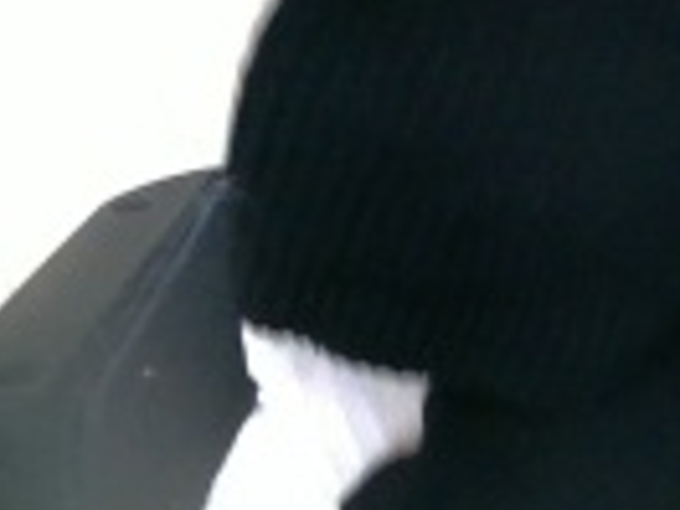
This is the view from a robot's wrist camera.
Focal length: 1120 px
So how far away from us is the cloth located at (558, 69) in this picture? I need it in centimetres. -> 16.7
How far apart, point to point, are the cloth located at (558, 69) and the surface at (167, 388)? I need it in centimetres. -> 9.9
Which one is farther, camera-wise: the surface at (23, 151) or the surface at (656, 131)? -> surface at (23, 151)
Need the closer of the surface at (440, 239) and the surface at (167, 388) to the camera. -> surface at (167, 388)
